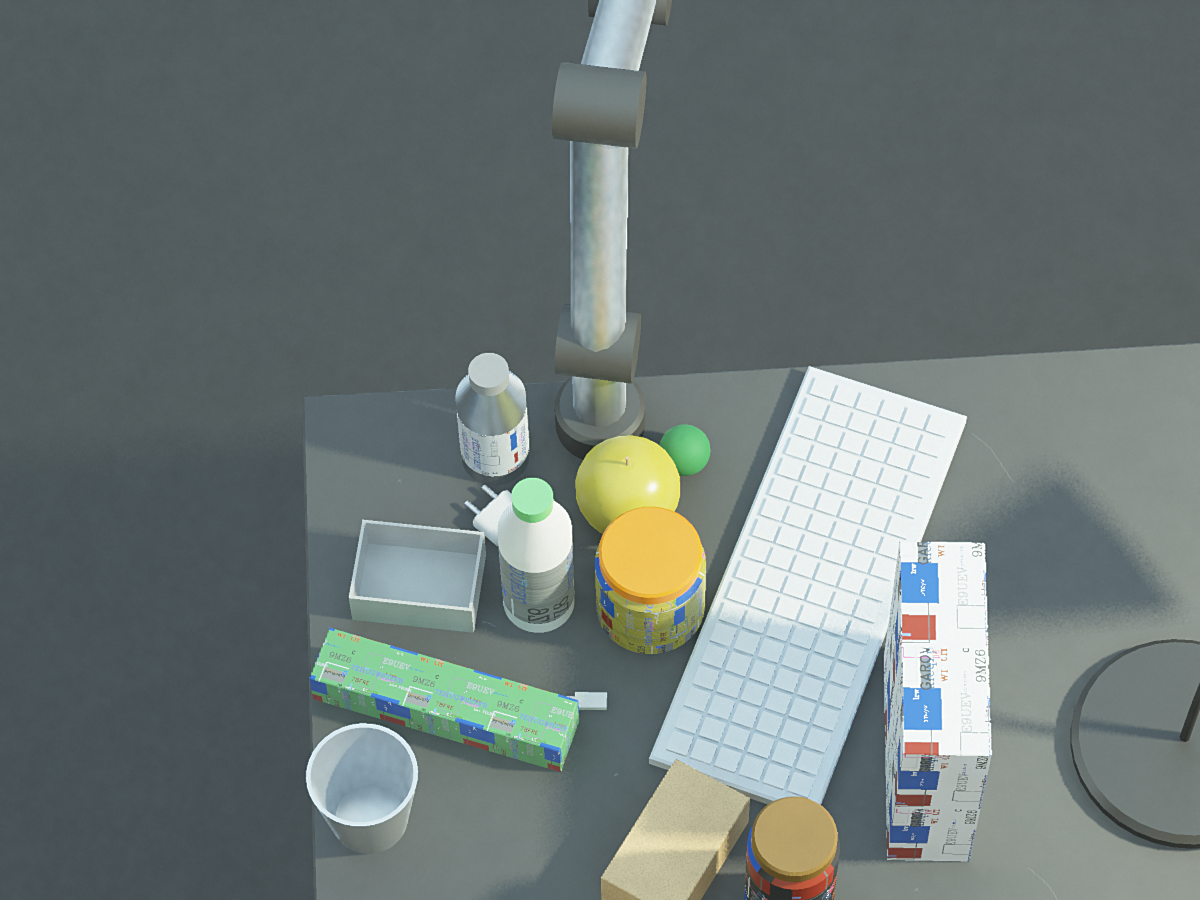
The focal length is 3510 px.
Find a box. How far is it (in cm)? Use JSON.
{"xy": [445, 699], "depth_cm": 258.7}
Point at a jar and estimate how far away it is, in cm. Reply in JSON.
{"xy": [792, 852], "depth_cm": 240.7}
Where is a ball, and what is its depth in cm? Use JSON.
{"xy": [686, 448], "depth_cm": 268.7}
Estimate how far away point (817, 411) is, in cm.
272.5
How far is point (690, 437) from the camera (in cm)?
269.0
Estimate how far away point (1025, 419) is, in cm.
273.9
